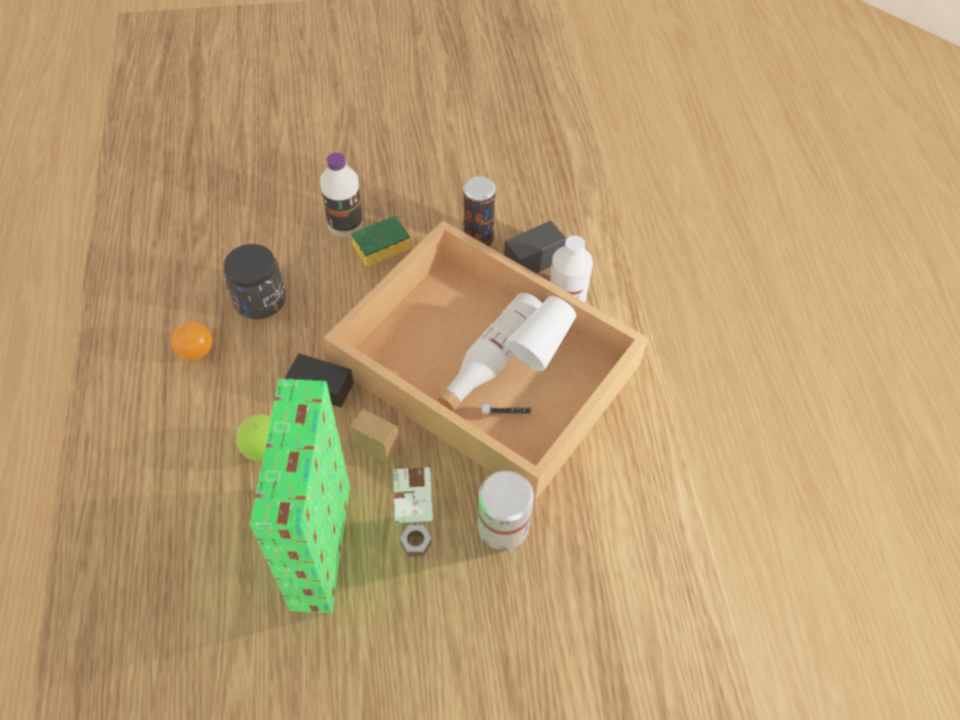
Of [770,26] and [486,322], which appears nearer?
[486,322]

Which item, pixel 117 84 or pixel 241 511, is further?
pixel 117 84

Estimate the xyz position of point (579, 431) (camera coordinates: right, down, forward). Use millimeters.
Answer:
(147, 105, 1377)

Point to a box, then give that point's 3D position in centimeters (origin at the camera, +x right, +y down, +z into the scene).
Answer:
(302,496), at (-19.9, 15.3, 104.9)

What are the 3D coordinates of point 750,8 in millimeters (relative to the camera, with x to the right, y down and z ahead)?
(999, -1298, 3450)

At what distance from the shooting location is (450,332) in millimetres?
1532

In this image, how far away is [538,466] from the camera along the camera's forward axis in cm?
132.0

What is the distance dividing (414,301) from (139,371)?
1.489ft

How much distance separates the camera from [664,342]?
2616 millimetres

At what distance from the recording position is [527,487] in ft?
4.144

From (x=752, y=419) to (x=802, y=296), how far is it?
1.524ft

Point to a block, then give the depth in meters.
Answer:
(323, 371), 1.439 meters

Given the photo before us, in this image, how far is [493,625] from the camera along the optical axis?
49.98 inches

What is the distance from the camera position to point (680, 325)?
104.31 inches

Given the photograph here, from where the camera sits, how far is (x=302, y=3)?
2002mm

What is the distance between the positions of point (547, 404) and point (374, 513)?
12.52 inches

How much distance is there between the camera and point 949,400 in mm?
2528

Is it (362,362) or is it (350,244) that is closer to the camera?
(362,362)

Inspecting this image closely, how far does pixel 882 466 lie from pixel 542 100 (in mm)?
1335
